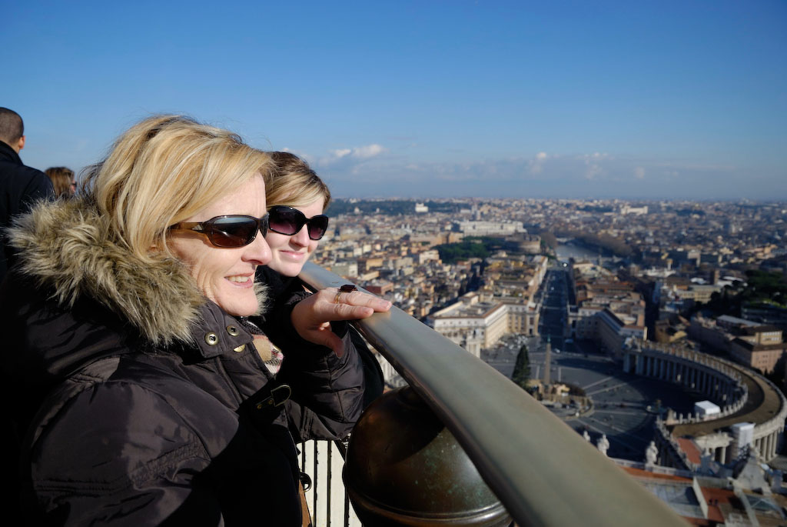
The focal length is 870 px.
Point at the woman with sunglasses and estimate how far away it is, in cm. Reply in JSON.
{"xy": [297, 246], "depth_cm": 173.3}
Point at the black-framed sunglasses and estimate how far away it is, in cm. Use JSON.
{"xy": [227, 229], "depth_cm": 103.7}
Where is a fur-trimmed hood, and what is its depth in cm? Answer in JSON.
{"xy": [104, 271], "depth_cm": 88.6}
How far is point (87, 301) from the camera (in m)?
0.877
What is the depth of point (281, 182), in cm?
167.2
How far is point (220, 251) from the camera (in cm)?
103.9
